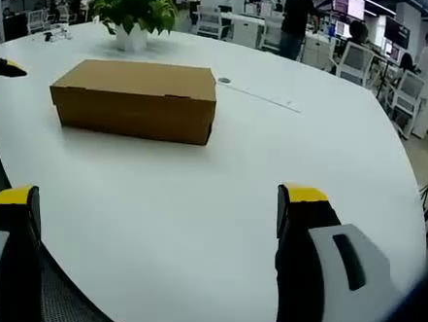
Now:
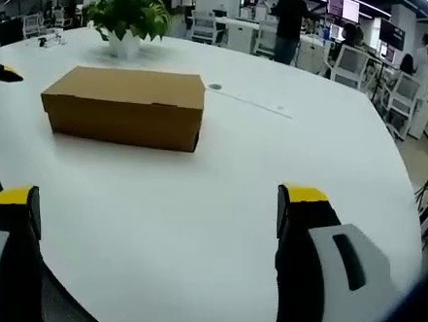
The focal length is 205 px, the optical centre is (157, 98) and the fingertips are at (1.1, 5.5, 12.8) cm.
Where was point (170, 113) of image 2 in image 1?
[183, 105]
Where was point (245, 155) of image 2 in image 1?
[255, 149]
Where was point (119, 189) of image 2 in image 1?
[131, 183]
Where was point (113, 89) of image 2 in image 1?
[124, 82]
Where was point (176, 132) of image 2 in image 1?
[188, 125]
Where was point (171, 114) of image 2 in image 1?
[184, 107]
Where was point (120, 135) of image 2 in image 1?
[131, 128]
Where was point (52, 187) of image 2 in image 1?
[61, 182]
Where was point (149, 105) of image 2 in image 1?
[162, 97]
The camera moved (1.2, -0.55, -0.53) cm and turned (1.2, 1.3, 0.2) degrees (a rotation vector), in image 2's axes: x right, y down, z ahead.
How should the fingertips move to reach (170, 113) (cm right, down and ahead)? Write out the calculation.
Same point in image 1: (183, 105)
Lens distortion: small
With the camera's turn undone = (183, 105) rotated by (-1.2, -1.3, -0.2) degrees = (178, 109)
Parallax in x = 178 - 170 = 8 px, too small to triangulate
Depth ≈ 32.4 cm
Right of the camera = (x - centre x) * depth / focal length = (170 - 157) * 32.4 / 205 = 2.1 cm
Down from the camera = (y - centre y) * depth / focal length = (113 - 98) * 32.4 / 205 = 2.4 cm
From the fingertips = (right, down, depth) - fingertips = (2.1, 2.4, 32.4) - (1.1, 5.5, 12.8) = (1.0, -3.1, 19.6) cm
Between the fingers? no
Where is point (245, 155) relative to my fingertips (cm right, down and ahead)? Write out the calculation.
Same point in image 1: (255, 149)
Lens distortion: too large to triangulate
Depth ≈ 34.5 cm
Right of the camera ≈ 16.1 cm
Down from the camera ≈ 10.4 cm
From the fingertips = (right, down, depth) - fingertips = (16.1, 10.4, 34.5) - (1.1, 5.5, 12.8) = (15.0, 4.9, 21.7) cm
Between the fingers? no
